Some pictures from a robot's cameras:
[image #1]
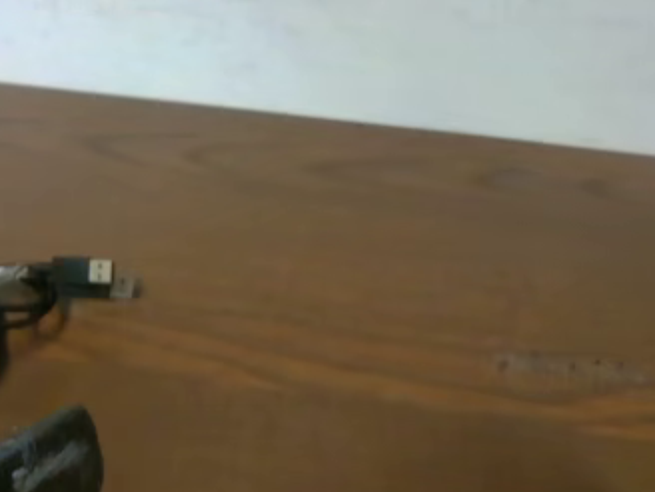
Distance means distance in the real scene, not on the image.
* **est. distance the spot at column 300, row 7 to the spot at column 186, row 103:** 150 mm
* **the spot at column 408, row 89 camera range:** 571 mm
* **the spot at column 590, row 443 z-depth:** 298 mm
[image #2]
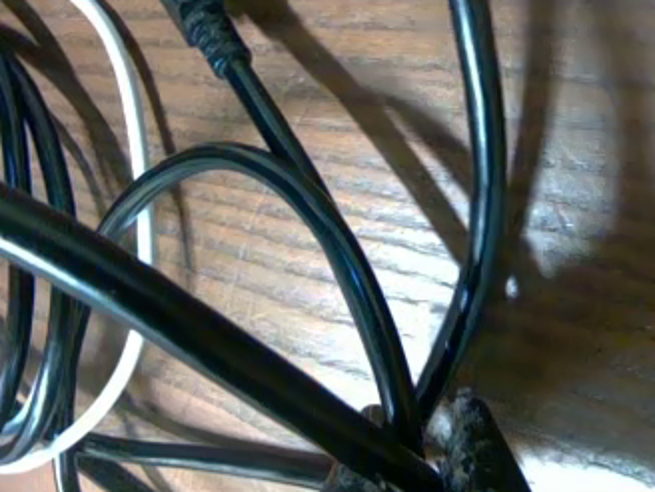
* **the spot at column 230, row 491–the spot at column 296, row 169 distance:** 78 mm
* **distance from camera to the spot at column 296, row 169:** 94 mm
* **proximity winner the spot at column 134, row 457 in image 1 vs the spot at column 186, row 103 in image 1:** the spot at column 134, row 457 in image 1
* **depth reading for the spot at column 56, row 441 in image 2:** 141 mm
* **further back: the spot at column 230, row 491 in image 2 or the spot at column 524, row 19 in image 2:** the spot at column 230, row 491 in image 2
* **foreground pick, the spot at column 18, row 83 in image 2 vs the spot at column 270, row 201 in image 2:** the spot at column 270, row 201 in image 2
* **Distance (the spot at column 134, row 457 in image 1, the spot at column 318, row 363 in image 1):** 98 mm
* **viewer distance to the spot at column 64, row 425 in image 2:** 140 mm
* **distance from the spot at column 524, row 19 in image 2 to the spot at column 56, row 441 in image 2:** 122 mm
